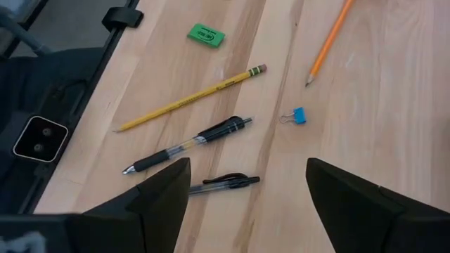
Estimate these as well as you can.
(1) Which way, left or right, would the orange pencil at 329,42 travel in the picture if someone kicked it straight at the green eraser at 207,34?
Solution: left
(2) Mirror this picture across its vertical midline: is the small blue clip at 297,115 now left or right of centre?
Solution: left
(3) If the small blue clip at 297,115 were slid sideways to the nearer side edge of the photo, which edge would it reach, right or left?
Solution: right
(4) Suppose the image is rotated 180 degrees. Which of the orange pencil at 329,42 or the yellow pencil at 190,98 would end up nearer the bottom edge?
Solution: the orange pencil
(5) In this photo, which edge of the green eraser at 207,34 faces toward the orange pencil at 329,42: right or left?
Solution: right
